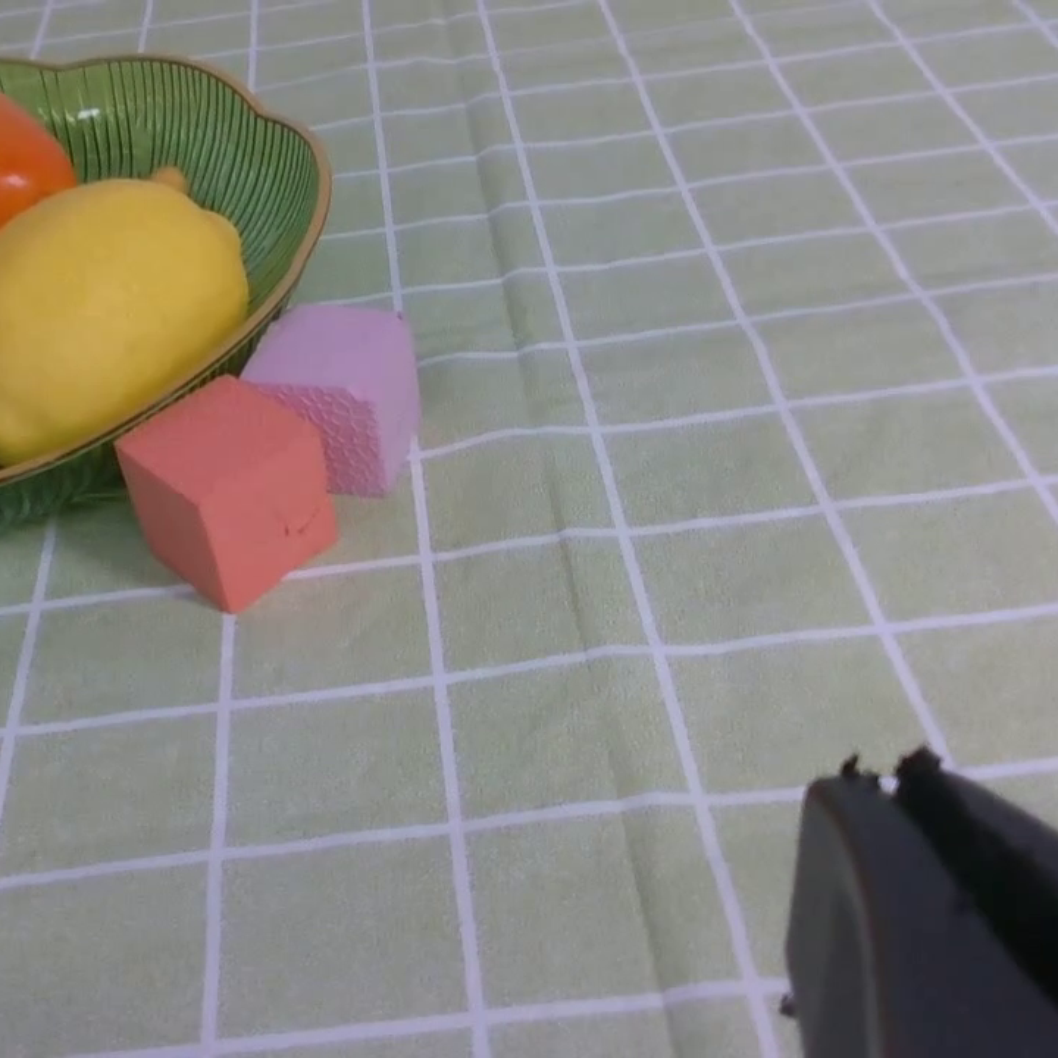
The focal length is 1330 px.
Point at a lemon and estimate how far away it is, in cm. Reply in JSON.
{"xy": [96, 306], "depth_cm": 31.5}
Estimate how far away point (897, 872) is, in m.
0.093
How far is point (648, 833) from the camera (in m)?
0.255
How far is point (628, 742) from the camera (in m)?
0.271
